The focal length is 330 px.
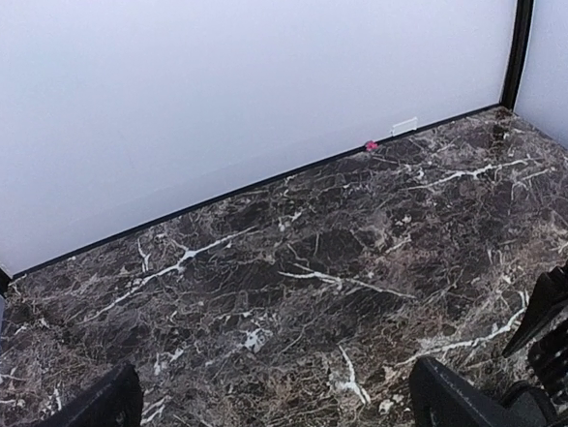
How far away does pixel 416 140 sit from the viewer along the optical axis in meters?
0.578

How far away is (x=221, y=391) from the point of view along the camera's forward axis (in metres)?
0.312

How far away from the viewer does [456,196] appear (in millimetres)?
468

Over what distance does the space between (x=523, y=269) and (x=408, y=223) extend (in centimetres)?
17.7

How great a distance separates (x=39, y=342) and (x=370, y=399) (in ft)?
1.457

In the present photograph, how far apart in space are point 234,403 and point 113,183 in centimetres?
36.0

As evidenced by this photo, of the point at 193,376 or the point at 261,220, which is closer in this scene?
the point at 193,376

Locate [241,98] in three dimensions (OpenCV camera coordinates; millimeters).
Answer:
(-61, -168, 462)

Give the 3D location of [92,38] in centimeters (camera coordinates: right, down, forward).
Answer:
(-23.6, -21.8, 32.4)

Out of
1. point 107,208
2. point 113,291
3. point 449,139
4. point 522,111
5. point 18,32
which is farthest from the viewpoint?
point 522,111

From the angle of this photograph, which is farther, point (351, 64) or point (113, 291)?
point (351, 64)

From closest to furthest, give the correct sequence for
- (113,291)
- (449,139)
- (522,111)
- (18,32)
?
(18,32) < (113,291) < (449,139) < (522,111)

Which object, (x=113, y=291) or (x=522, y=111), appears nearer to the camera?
(x=113, y=291)

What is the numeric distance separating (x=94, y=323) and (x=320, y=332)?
29.9 cm

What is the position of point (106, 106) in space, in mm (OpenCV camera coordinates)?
(-238, -145, 388)

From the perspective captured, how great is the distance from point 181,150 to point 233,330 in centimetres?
27.3

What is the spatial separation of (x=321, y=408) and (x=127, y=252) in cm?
35.7

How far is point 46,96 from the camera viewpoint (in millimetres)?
341

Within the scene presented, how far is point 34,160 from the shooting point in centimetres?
38.3

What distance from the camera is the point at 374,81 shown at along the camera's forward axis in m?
0.528

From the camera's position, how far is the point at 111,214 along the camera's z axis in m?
0.495

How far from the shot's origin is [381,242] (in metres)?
0.427

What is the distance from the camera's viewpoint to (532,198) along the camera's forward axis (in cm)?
44.0
